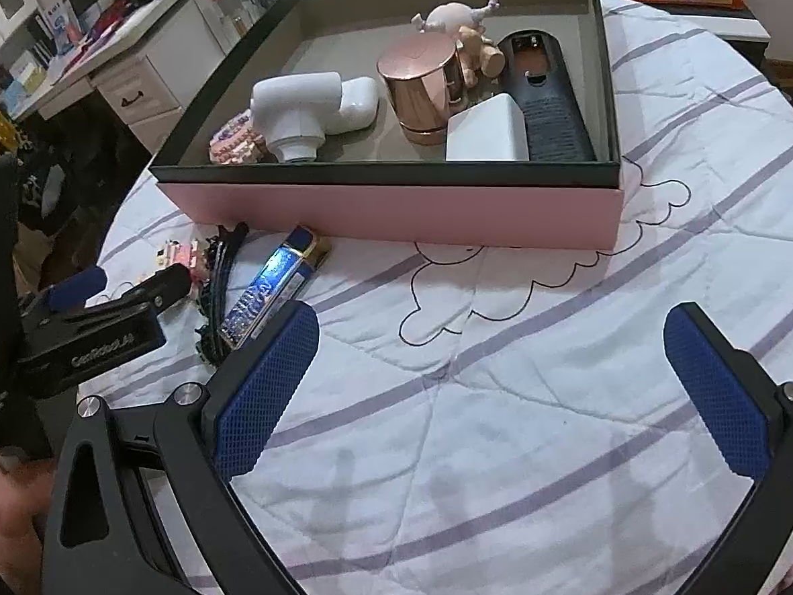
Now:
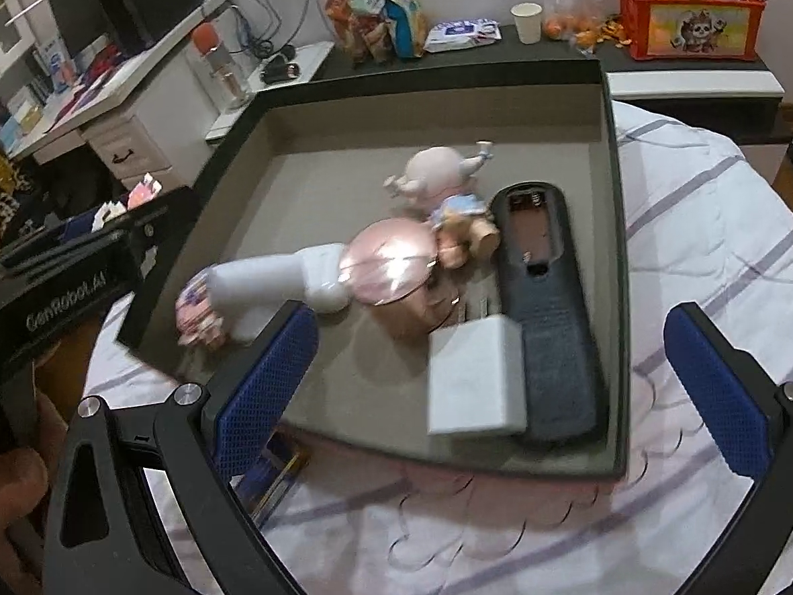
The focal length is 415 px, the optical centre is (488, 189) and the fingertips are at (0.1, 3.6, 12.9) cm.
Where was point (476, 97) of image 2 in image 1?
out of view
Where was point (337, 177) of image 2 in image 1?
[360, 47]
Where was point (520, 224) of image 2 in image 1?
[522, 59]
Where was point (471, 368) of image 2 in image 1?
[482, 130]
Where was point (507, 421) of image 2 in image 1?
[514, 158]
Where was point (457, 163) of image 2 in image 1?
[469, 11]
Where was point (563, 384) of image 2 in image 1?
[560, 154]
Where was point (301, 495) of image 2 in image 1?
[318, 287]
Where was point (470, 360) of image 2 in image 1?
[482, 126]
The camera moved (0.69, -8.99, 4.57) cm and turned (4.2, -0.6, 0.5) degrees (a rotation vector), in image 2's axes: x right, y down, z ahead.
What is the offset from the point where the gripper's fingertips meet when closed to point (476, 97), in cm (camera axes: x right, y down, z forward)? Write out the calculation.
Match in image 1: out of view, so can't triangulate
Depth ≈ 28.7 cm
Right of the camera = (x − centre x) × depth / focal length = (476 − 488) × 28.7 / 415 = -0.8 cm
Down from the camera = (y − centre y) × depth / focal length = (97 − 189) × 28.7 / 415 = -6.4 cm
Offset = (right, down, depth) − fingertips = (-0.8, -6.4, 28.7) − (0.1, 3.6, 12.9) = (-0.9, -10.0, 15.8) cm
Between the fingers? no
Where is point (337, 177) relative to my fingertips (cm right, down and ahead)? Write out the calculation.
Match in image 1: (360, 47)
Lens distortion: too large to triangulate
Depth ≈ 30.2 cm
Right of the camera ≈ -11.5 cm
Down from the camera ≈ -0.9 cm
Offset = (right, down, depth) − fingertips = (-11.5, -0.9, 30.2) − (0.1, 3.6, 12.9) = (-11.6, -4.5, 17.3) cm
Between the fingers? no
